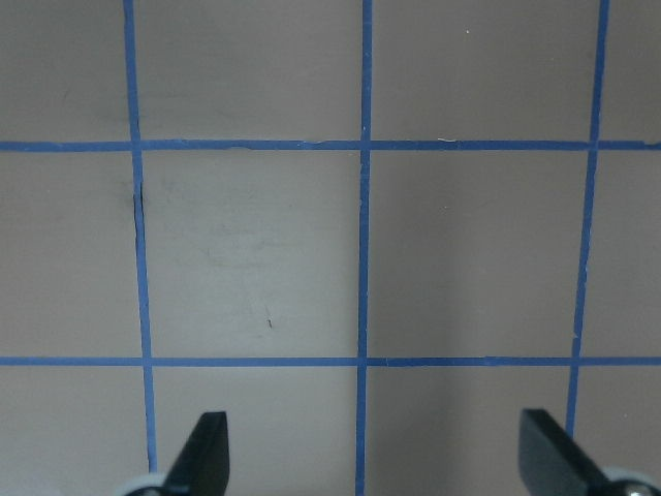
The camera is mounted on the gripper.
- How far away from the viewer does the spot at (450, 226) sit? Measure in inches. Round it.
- About 20 inches from the camera.
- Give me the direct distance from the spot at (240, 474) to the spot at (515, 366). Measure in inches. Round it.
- approx 13 inches
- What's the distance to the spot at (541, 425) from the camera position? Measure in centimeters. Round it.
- It's 13 centimeters away.
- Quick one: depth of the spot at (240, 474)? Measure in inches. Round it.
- I'd estimate 22 inches.
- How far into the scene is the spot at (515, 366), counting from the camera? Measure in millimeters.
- It's about 537 millimeters away.
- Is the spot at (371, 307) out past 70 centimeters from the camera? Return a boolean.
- false
